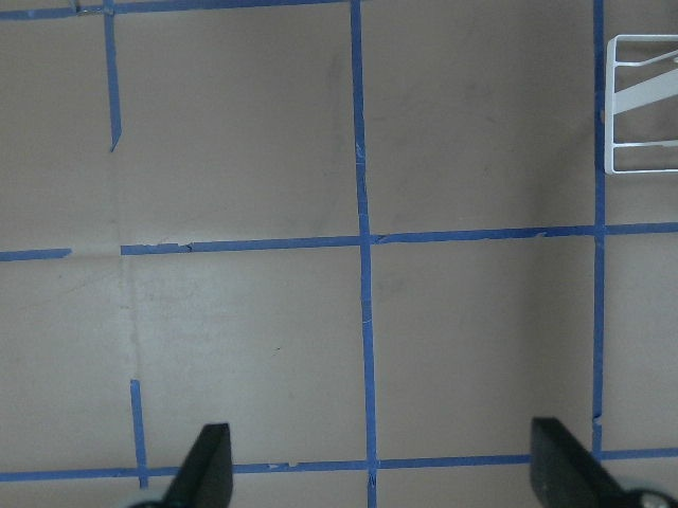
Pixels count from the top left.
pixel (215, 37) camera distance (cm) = 47.9
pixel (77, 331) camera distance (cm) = 50.7
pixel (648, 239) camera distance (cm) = 49.3
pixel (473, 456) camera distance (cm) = 51.5
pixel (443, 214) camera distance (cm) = 49.2
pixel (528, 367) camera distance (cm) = 50.6
